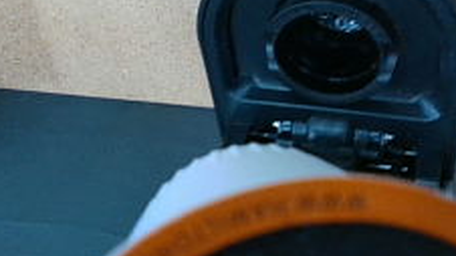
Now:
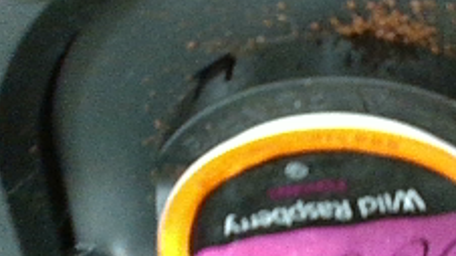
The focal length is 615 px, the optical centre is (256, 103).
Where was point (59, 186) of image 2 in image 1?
[232, 49]
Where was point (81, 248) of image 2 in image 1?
[241, 74]
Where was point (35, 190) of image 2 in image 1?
[225, 49]
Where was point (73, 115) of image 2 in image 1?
[237, 21]
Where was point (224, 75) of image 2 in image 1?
[283, 3]
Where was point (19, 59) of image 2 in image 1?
[222, 3]
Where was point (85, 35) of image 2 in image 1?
out of view
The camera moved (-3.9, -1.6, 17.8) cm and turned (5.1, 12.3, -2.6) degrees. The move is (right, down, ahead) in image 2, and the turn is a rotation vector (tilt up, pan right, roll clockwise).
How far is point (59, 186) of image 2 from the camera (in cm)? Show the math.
Match in image 1: (232, 49)
Lens distortion: small
With the camera's turn undone = (232, 49) rotated by (-5.1, -12.3, 2.6) degrees = (98, 99)
Parallax in y = 99 − 186 = -87 px
Pixels from centre = 99 − 103 = -4 px
Depth = (focal length × move down − pixels from centre × move ahead) ÷ parallax = (615 × (-1.6) − (-4) × 17.8) ÷ (-87) = (-984 − (-71.2)) ÷ (-87) = -912.8 ÷ (-87) = 10.5 cm
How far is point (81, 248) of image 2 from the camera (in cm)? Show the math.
Match in image 1: (241, 74)
Lens distortion: small
With the camera's turn undone = (241, 74) rotated by (-5.1, -12.3, 2.6) degrees = (106, 125)
Parallax in y = 125 − 248 = -123 px
Pixels from centre = 125 − 103 = 22 px
Depth = (focal length × move down − pixels from centre × move ahead) ÷ parallax = (615 × (-1.6) − 22 × 17.8) ÷ (-123) = (-984 − 391.6) ÷ (-123) = -1375.6 ÷ (-123) = 11.2 cm
